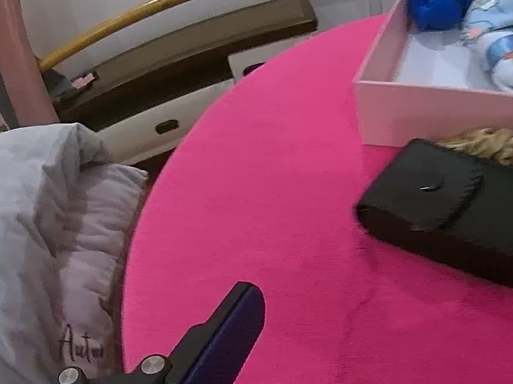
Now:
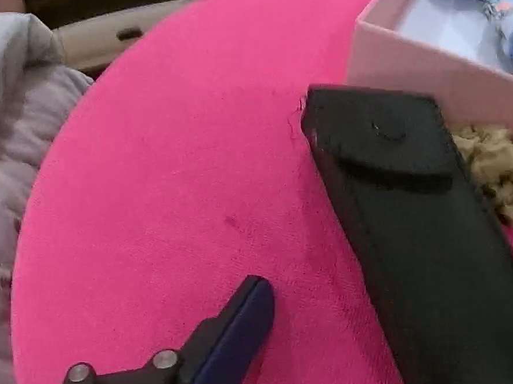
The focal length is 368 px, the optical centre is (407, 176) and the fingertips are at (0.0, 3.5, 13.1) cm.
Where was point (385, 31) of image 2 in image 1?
[382, 84]
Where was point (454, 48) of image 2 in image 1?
[444, 80]
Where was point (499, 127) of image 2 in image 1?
[483, 128]
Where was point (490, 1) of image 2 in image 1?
[464, 31]
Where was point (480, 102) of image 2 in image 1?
[473, 118]
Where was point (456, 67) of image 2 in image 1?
[448, 95]
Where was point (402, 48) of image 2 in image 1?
[401, 93]
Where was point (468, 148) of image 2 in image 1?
[461, 149]
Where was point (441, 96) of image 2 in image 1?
[442, 123]
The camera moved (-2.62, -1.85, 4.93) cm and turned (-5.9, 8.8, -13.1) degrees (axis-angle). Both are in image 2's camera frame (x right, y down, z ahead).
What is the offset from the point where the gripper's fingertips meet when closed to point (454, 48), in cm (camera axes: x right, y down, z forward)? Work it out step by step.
Same point in image 1: (444, 80)
Lens distortion: small
Without the rotation = (444, 80) rotated by (5.9, -8.8, 13.1) degrees = (414, 44)
Disparity in x = 414 - 454 = -40 px
Pixels from centre = 414 - 407 = 7 px
Depth = (focal length * move right - pixels from centre * move ahead) / disparity = (368 * (-2.62) - 7 * 4.93) / (-40) = (-964.16 - 34.51) / (-40) = -998.67 / (-40) = 25.0 cm
Right of the camera ~ 3.3 cm
Down from the camera ~ -9.1 cm
From the fingertips = (right, down, depth) - fingertips = (3.3, -9.1, 25.0) - (0.0, 3.5, 13.1) = (3.3, -12.6, 11.9) cm
If I closed now, would that point be between the fingertips? no
